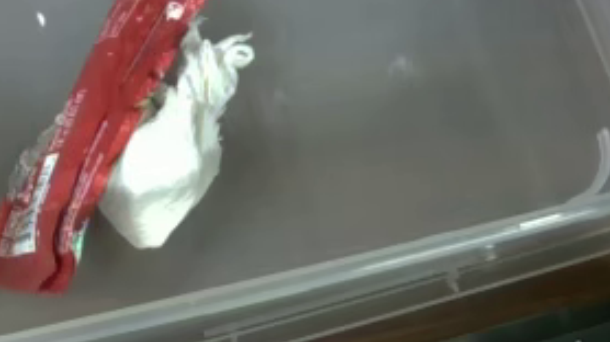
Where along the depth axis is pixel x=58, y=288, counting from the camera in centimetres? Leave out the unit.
20.3
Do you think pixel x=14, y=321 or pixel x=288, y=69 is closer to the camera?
pixel x=14, y=321
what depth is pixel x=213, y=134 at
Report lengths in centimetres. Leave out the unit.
23.9
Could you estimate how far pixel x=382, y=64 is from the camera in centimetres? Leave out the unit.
29.6
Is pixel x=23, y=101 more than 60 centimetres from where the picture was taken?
No.
